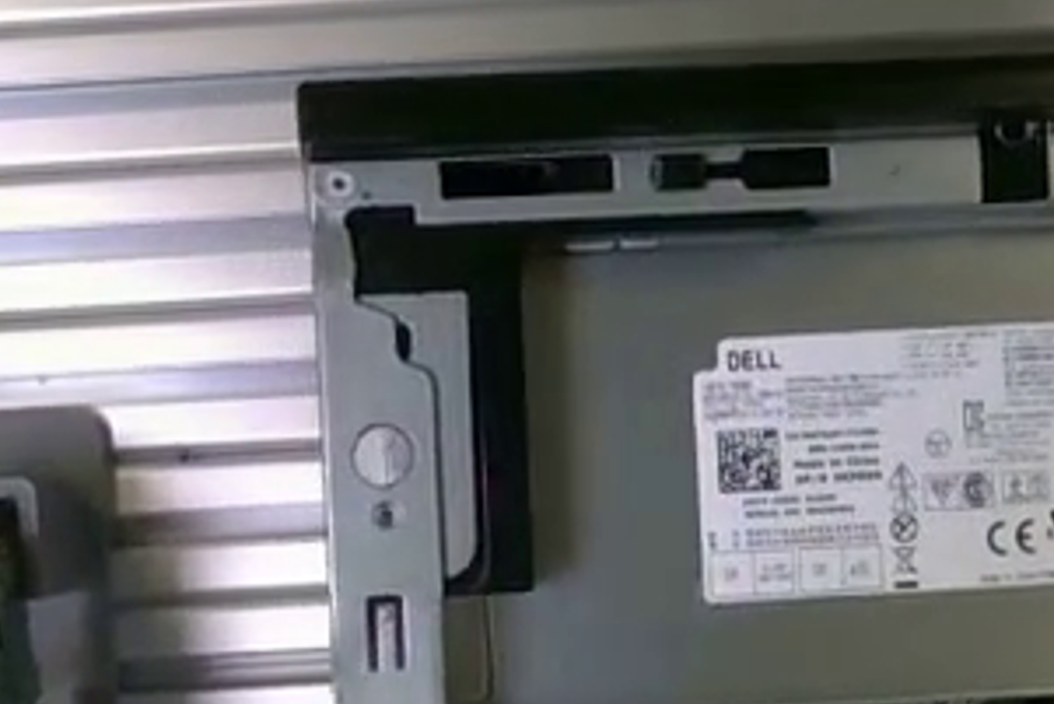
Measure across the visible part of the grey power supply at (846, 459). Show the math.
Actual size ≈ 7.6 cm
Endpoints: (833, 235), (862, 700)
Size in the image = √((862 − 833)² + (700 − 235)²) = 466 px
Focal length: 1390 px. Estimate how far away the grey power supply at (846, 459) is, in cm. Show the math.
Depth = focal length × actual size / size in the image = 1390 × 7.6 / 466 = 22.7 cm
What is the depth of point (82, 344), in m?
0.377
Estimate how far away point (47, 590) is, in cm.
36.7
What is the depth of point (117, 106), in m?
0.376
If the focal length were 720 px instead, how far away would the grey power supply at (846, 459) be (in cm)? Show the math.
Depth = focal length × actual size / size in the image = 720 × 7.6 / 466 = 11.7 cm
